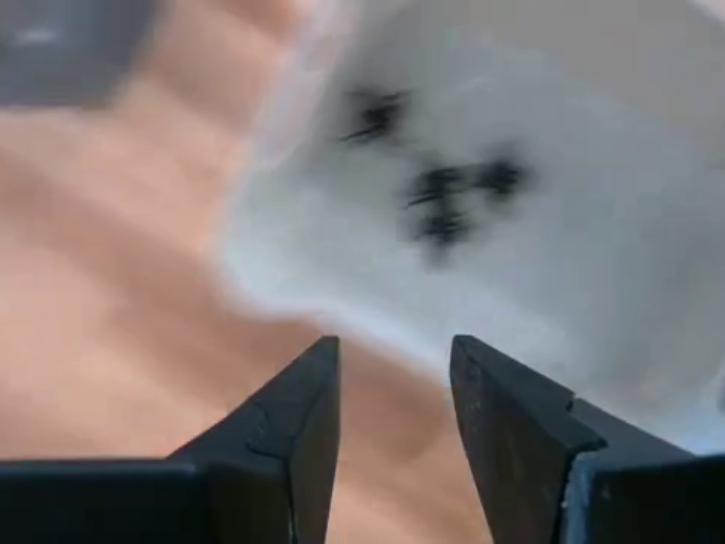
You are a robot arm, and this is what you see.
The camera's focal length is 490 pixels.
Question: How is the black spider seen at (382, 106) positioned relative to the gripper's fingertips? Answer with x, y, z in mm, where the camera axes are x right, y down, z forward.
Answer: (2, -91, 106)

